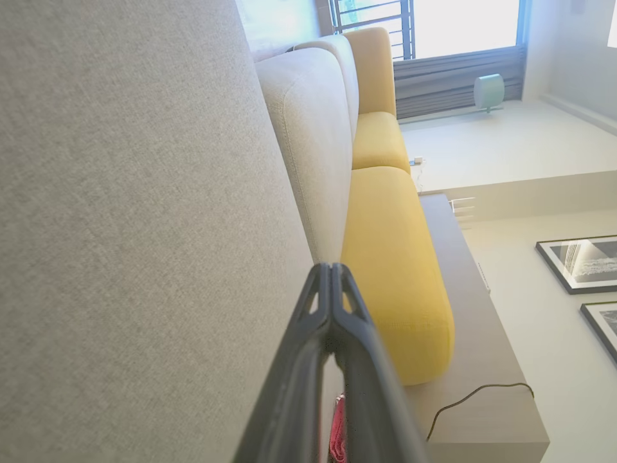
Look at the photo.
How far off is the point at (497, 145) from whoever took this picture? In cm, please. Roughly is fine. About 240 centimetres
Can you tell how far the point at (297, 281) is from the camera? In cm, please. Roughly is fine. About 41 centimetres
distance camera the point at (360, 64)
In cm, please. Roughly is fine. About 262 centimetres
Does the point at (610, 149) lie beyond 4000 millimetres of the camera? No
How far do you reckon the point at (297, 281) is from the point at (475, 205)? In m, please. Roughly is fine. About 1.95 metres
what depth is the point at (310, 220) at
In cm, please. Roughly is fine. About 71 centimetres
